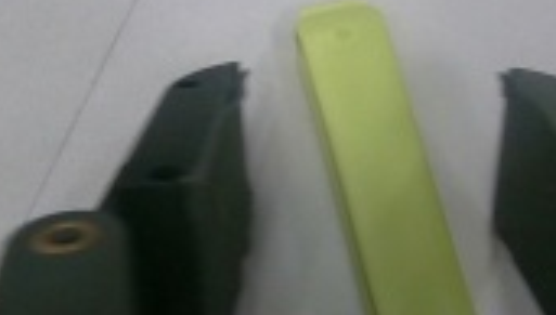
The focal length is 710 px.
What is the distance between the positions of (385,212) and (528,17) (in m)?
0.049

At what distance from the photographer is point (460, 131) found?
0.115 meters

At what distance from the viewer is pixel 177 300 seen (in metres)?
0.076

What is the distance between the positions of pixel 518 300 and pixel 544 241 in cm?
2.5

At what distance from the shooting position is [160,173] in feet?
0.253

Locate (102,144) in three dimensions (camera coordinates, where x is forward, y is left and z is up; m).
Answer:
(0.112, 0.027, 0.002)

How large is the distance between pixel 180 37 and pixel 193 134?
3.9cm

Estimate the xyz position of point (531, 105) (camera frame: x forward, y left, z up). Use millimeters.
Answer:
(90, -33, 7)

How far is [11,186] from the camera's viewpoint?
10.9cm

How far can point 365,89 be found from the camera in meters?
0.103

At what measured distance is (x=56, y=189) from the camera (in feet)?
0.359

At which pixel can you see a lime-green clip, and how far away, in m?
(401, 225), 0.098 m

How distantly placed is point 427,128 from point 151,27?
0.157ft

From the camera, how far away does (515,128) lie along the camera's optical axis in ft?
0.308

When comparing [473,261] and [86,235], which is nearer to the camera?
[86,235]

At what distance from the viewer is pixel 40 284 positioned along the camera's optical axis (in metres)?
0.064

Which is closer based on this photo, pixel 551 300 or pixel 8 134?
pixel 551 300

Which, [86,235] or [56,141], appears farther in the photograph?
[56,141]
